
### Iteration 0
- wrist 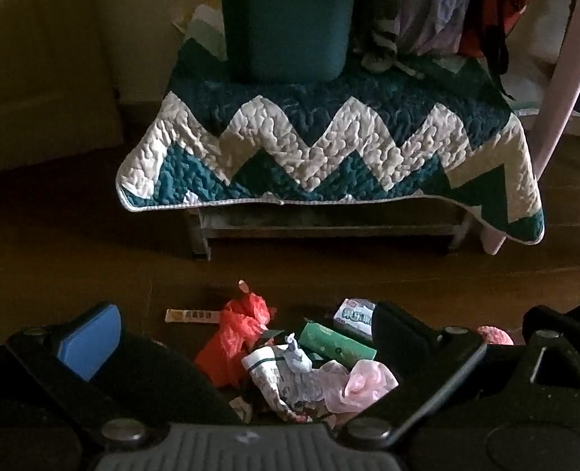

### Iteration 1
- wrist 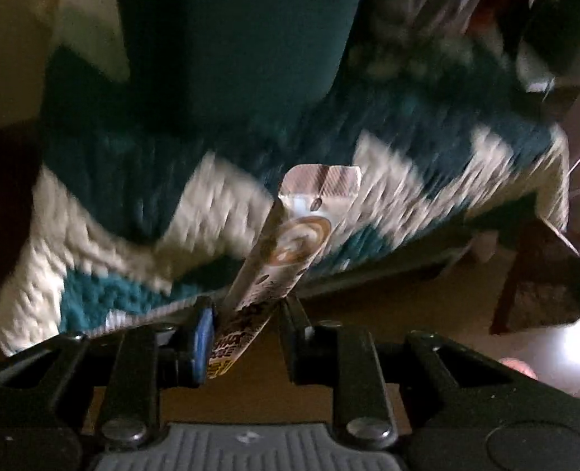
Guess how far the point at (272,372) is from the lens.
0.625m.
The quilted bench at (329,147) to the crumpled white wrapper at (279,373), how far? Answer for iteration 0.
0.373m.
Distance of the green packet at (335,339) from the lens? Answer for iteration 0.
0.723m.
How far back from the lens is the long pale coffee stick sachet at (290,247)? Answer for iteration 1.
0.107m.
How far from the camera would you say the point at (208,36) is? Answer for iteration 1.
0.261m.
